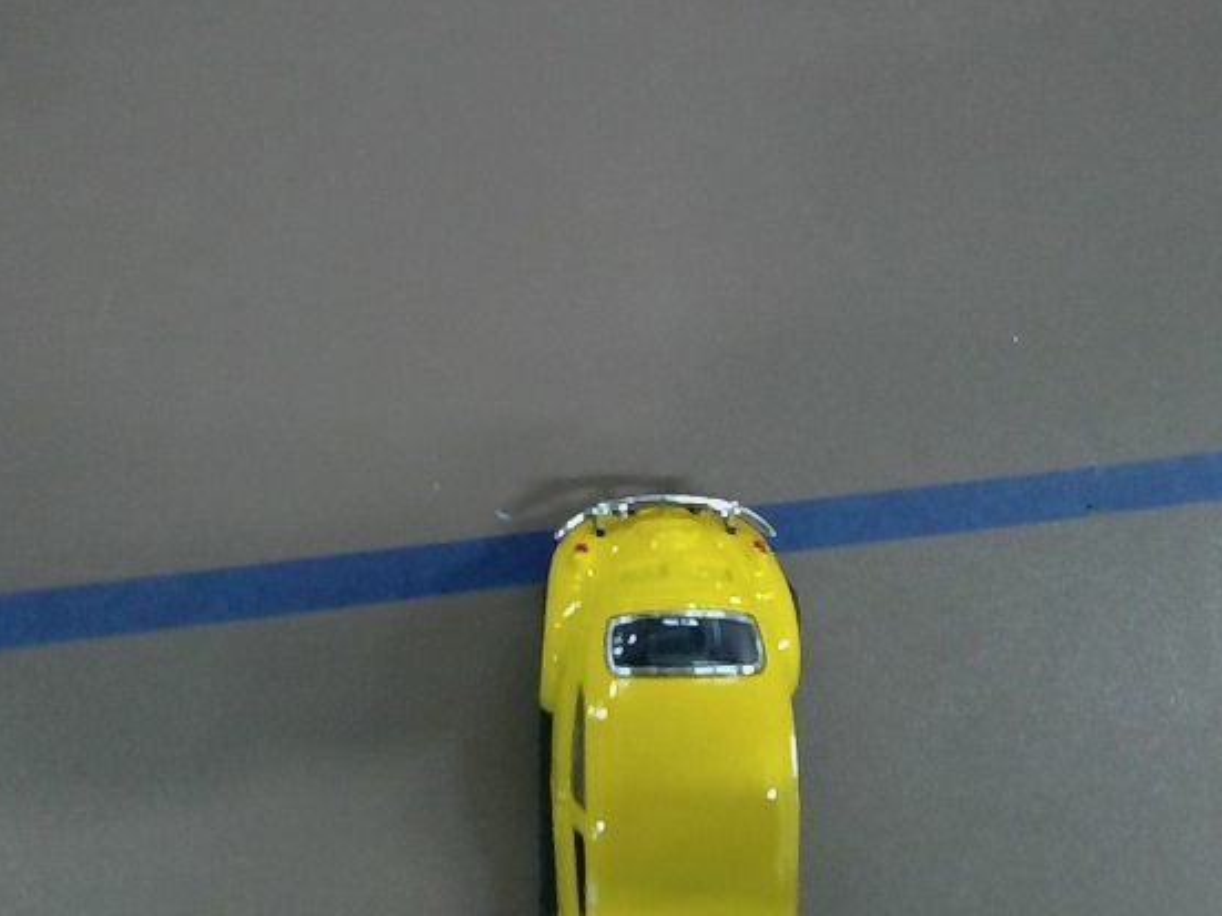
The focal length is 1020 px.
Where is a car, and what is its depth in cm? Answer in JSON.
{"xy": [670, 650], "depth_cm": 15.7}
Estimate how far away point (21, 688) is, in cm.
18.7
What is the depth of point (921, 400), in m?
0.21
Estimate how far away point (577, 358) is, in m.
0.20
